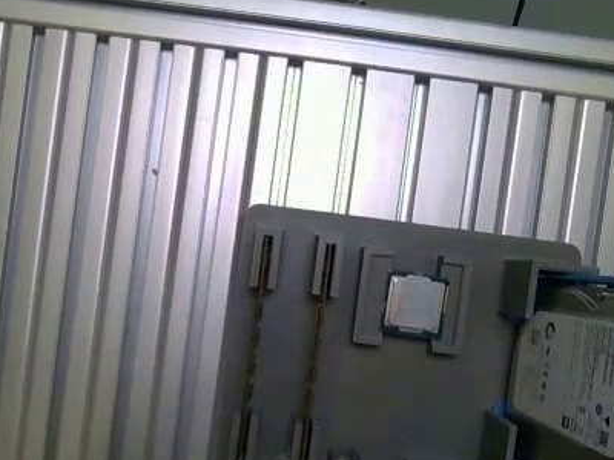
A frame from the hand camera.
Q1. Measured horizontally, which side edge of the photo is a longer distance from the small chip at <416, 298>: left or right?
A1. left

Q2. If the robot shifts sideways to the camera's left, does it go away from or toward the small chip at <416, 298>?
A2. away from

